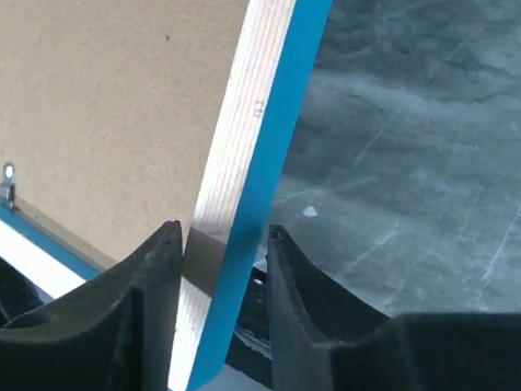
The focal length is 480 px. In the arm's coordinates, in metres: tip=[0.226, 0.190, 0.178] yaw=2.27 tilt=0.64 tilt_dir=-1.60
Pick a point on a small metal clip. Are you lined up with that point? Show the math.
Small metal clip: pixel (7, 187)
Spot straight below the gripper: (224, 231)
Offset right in the image ≈ -0.114 m
Offset up in the image ≈ -0.015 m, after correcting for the viewing angle (in raw pixels, the point is above the landing spot)
Image right, in the arm's axes = (cos(yaw), sin(yaw)) = (cos(2.27), sin(2.27)) = (-0.644, 0.765)
Image up, in the arm's axes = (-sin(yaw), cos(yaw)) = (-0.765, -0.644)
Move = offset right · image right + offset up · image up = -0.114 · (-0.644, 0.765) + (-0.015) · (-0.765, -0.644) = (0.085, -0.078) m
Target = tip + move = (0.226, 0.190) + (0.085, -0.078) = (0.311, 0.112) m
Distance to move = √(0.085² + (-0.078)²) = 0.115 m
Lined up (within 0.02 m)? 0.115 ≥ 0.02, so no
